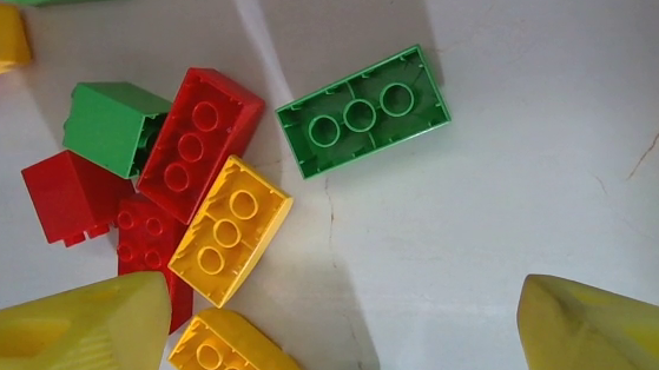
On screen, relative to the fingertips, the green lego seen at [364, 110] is higher.
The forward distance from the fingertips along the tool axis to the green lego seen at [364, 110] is 101 mm.
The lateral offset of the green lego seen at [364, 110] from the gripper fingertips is 8 mm to the right.
